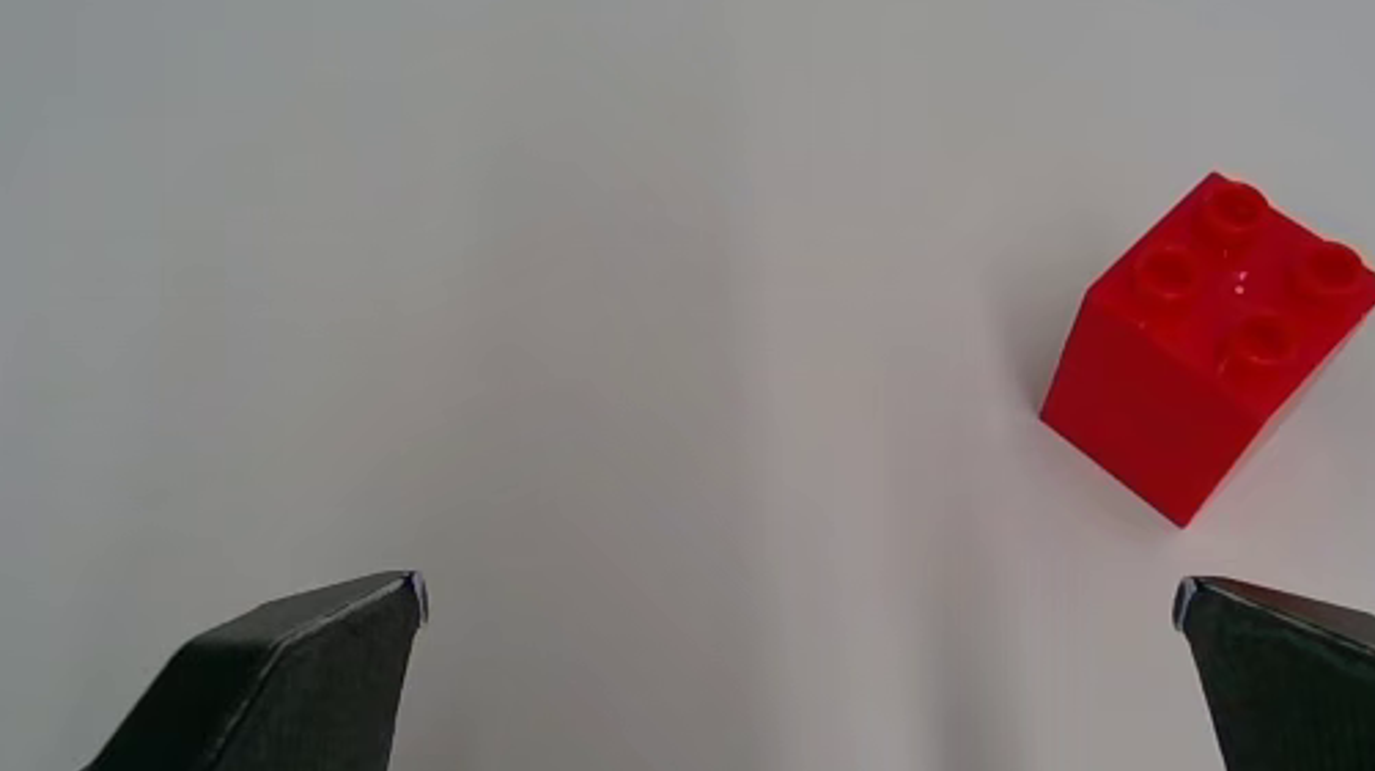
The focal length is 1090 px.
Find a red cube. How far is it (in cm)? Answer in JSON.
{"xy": [1214, 341], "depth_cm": 14.6}
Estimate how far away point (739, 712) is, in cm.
16.0
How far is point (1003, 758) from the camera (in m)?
0.15
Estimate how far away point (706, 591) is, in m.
0.17
